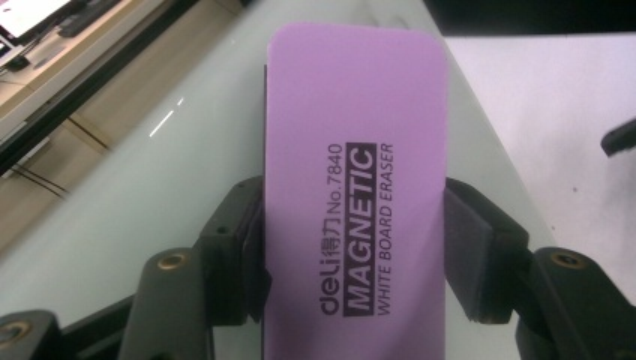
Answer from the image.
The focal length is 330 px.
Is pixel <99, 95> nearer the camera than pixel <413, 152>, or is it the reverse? pixel <413, 152>
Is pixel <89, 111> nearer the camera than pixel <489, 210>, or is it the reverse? pixel <489, 210>
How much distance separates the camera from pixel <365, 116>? 3.3 inches
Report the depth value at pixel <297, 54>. 3.3 inches
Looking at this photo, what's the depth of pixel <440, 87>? 3.4 inches
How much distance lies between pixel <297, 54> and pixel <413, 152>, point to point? 1.5 inches
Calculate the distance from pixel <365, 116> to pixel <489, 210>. 1.5 inches
